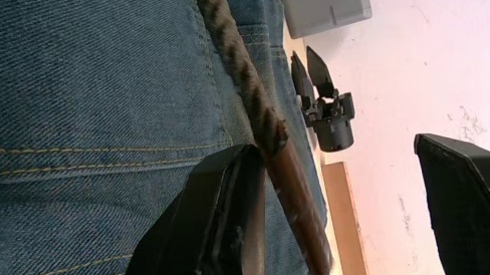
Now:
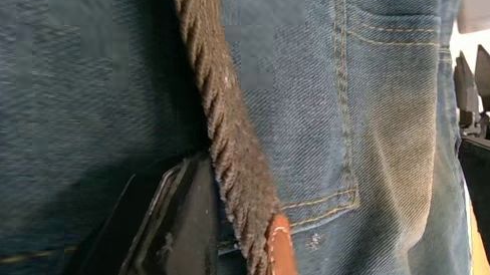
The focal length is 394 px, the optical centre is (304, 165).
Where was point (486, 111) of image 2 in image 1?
[321, 97]
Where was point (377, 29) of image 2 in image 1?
hidden
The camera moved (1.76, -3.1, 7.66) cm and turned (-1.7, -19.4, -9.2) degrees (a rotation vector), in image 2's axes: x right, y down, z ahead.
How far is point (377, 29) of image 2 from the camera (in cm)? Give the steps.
Same point in image 1: hidden, so can't triangulate
Depth by eye ≈ 18.4 cm
